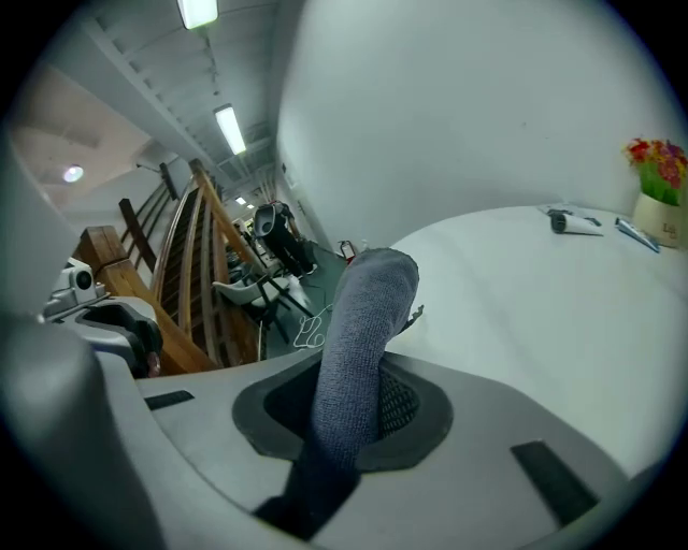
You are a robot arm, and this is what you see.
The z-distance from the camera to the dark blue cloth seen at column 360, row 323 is 8.5 centimetres.
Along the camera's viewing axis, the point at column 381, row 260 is 11.2 centimetres out.
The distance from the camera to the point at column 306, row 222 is 345.2 centimetres.
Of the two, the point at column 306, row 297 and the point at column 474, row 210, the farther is the point at column 306, row 297.
